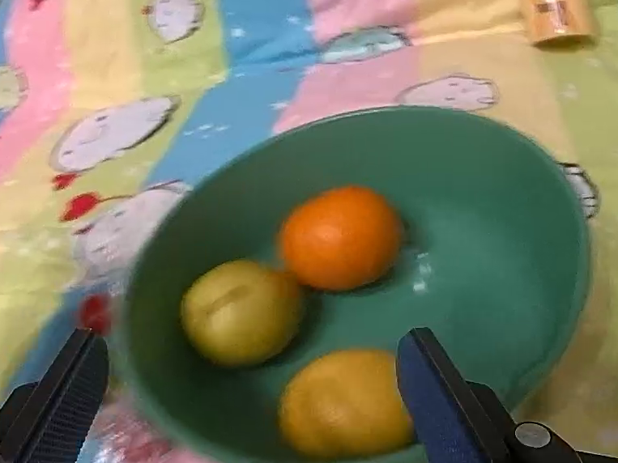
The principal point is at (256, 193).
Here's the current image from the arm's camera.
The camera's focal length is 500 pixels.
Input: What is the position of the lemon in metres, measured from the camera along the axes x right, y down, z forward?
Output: (0.033, 0.075, 0.174)
